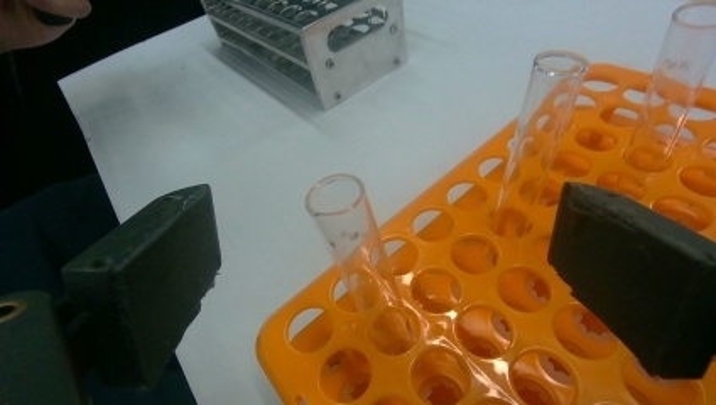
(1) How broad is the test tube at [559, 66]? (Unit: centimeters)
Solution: 1.5
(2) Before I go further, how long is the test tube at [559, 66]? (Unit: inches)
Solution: 2.8
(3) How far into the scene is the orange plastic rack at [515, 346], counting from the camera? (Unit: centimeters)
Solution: 12.2
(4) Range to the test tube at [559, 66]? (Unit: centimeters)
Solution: 10.8
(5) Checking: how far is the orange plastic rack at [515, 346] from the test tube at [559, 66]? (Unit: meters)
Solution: 0.090
